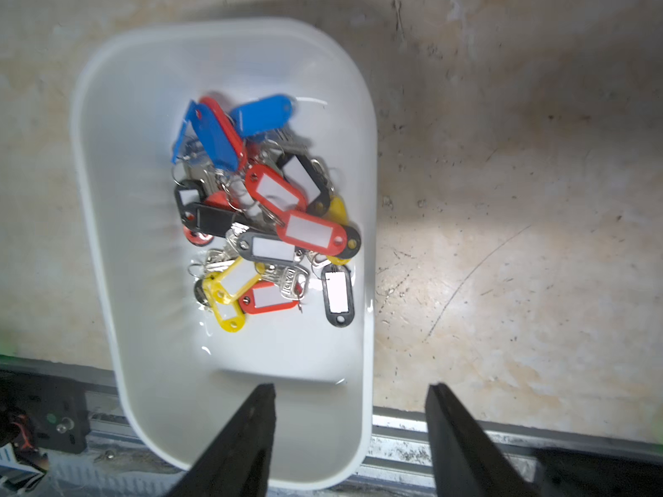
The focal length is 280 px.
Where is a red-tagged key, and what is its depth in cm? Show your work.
Location: (269, 188)
Endpoints: (247, 171), (294, 209)
Span in the image = sqrt((294 - 247)^2 + (209 - 171)^2) = 60 px
Physical span ≈ 4.1 cm
Depth = focal length * physical span / span in the image = 280 * 4.1 / 60 = 19.1 cm
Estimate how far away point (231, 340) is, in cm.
23.7
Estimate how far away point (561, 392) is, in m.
0.203
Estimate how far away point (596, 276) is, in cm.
18.4
